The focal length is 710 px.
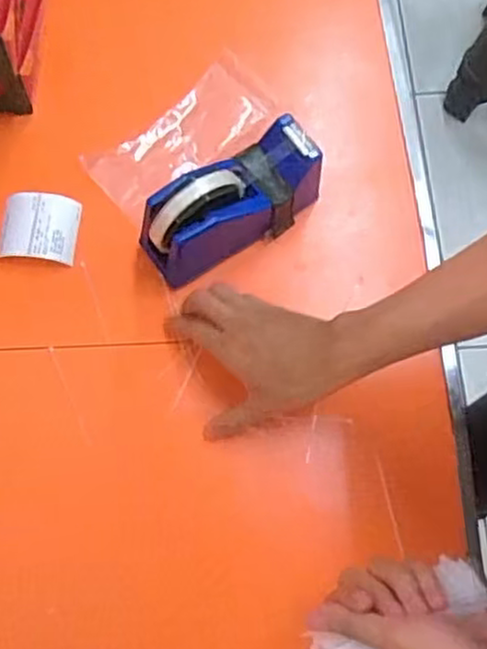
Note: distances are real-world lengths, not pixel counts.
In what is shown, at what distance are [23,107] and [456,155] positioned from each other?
3.808 feet

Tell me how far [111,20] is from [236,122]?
204mm

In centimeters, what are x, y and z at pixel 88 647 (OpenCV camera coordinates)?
(-12.6, 26.3, 56.8)

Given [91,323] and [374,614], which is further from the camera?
[91,323]

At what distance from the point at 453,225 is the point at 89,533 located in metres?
1.100

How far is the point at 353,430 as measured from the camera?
59.2 cm

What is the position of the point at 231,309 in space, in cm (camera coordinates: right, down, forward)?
(-1.0, -1.2, 55.6)

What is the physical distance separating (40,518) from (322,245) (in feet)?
1.112

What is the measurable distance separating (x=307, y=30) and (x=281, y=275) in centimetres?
28.1

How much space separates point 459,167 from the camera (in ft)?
5.153

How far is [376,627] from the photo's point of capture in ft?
1.369

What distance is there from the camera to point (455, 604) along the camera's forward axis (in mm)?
427

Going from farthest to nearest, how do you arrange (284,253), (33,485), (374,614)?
1. (284,253)
2. (33,485)
3. (374,614)

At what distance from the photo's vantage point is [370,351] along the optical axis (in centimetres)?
48.6

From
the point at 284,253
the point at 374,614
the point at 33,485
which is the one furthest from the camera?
the point at 284,253

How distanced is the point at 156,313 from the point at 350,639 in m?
0.303

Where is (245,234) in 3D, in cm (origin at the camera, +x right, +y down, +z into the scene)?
(0.1, -7.8, 61.4)

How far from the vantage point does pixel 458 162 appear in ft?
5.178

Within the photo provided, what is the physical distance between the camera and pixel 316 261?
0.637m

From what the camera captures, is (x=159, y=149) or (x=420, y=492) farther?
(x=159, y=149)

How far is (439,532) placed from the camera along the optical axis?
0.574 m

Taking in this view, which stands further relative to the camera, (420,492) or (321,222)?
(321,222)

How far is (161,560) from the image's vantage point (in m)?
0.587
